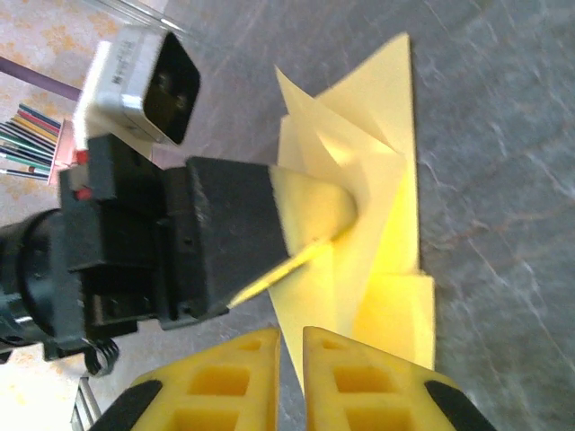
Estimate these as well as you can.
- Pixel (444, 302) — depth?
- 11.4 centimetres.
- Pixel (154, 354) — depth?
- 33.1 centimetres.
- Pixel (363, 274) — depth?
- 14.0 centimetres.
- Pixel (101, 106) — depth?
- 14.4 centimetres.
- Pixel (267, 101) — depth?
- 24.4 centimetres.
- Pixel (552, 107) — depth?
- 9.9 centimetres.
